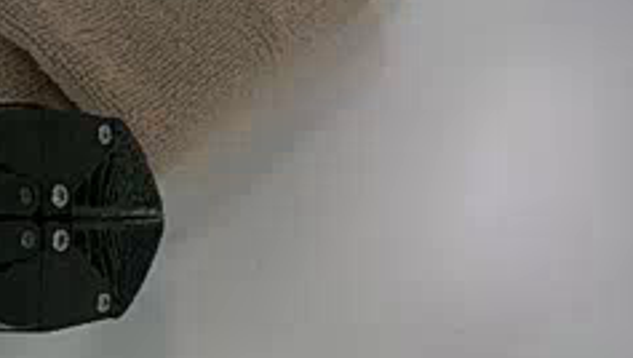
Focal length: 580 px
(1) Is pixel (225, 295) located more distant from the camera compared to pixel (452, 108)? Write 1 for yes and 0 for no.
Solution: 0
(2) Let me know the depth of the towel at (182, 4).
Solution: 9.2 inches.
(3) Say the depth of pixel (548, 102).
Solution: 13.6 inches.
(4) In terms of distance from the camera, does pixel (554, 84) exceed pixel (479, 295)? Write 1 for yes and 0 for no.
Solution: 1
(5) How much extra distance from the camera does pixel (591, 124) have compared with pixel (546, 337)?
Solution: 2.8 inches.
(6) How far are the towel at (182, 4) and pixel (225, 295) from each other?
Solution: 4.5 inches.
